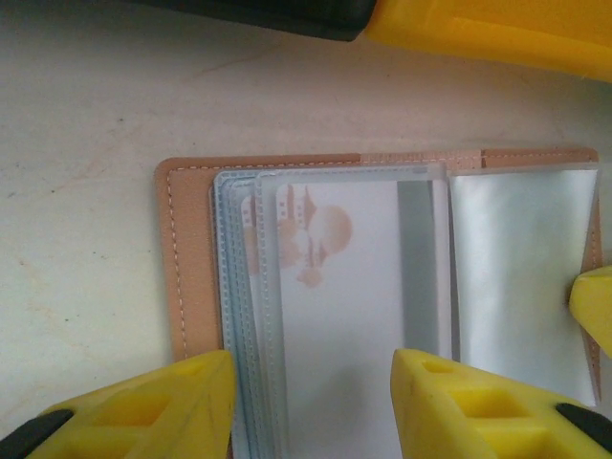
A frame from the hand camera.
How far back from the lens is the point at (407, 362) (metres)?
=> 0.082m
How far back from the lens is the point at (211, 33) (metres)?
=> 0.103m
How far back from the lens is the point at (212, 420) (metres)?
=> 0.077m
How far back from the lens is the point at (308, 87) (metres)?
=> 0.112m
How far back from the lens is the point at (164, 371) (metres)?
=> 0.079m
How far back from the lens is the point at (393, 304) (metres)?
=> 0.111m
